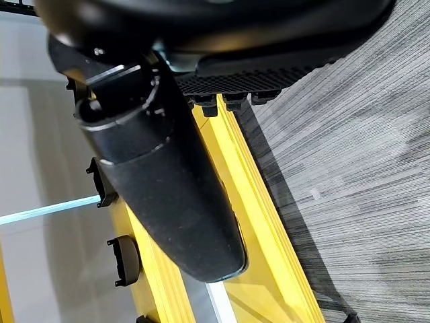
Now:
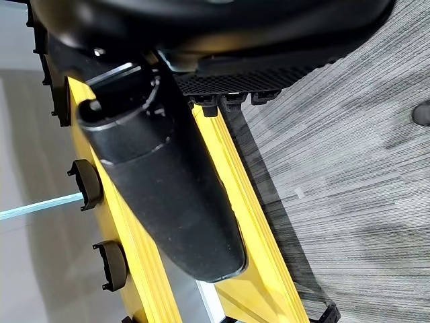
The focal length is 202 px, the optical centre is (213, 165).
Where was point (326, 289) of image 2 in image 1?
[345, 296]
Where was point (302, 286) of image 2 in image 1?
[320, 294]
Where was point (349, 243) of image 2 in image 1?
[369, 245]
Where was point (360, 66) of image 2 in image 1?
[374, 61]
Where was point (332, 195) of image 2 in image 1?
[350, 195]
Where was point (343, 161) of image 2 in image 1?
[361, 158]
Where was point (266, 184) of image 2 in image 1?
[280, 185]
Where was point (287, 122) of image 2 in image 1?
[301, 122]
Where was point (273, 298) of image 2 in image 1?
[289, 304]
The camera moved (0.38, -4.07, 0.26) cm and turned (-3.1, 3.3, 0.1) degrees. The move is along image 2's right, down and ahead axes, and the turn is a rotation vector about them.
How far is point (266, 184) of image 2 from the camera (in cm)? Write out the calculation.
Same point in image 1: (280, 185)
Lens distortion: small
Without the rotation = (280, 185) rotated by (3.1, -3.3, -0.1) degrees = (267, 174)
Shift in y = 174 - 184 = -10 px
Pixels from centre = 174 - 165 = 9 px
Depth = (focal length * move down - pixels from centre * move ahead) / shift = (202 * (-4.07) - 9 * 0.26) / (-10) = (-822.14 - 2.34) / (-10) = -824.48 / (-10) = 82.4 cm
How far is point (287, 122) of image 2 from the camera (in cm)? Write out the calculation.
Same point in image 1: (301, 122)
Lens distortion: small
Without the rotation = (301, 122) rotated by (3.1, -3.3, -0.1) degrees = (288, 111)
Shift in y = 111 - 122 = -11 px
Pixels from centre = 111 - 165 = -54 px
Depth = (focal length * move down - pixels from centre * move ahead) / shift = (202 * (-4.07) - (-54) * 0.26) / (-11) = (-822.14 - (-14.04)) / (-11) = -808.1 / (-11) = 73.5 cm
